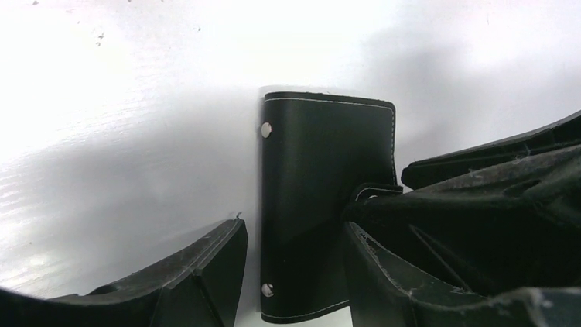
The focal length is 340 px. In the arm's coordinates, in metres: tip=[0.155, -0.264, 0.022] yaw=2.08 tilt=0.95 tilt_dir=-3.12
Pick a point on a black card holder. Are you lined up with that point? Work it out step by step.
Black card holder: at (326, 132)
Where the gripper would land if lowered vertically: (290, 226)
Error right in the image ≈ 0.018 m
Error up in the image ≈ 0.043 m
Image right, in the arm's axes = (cos(yaw), sin(yaw)) = (cos(2.08), sin(2.08)) = (-0.487, 0.873)
Image up, in the arm's axes = (-sin(yaw), cos(yaw)) = (-0.873, -0.487)
Move = error right * image right + error up * image up = 0.018 * (-0.487, 0.873) + 0.043 * (-0.873, -0.487) = (-0.046, -0.005) m
Target = tip + move = (0.155, -0.264) + (-0.046, -0.005) = (0.109, -0.269) m
Length of the move = sqrt((-0.046)^2 + (-0.005)^2) = 0.046 m
Lined up (within 0.02 m)? 0.046 >= 0.02, so no
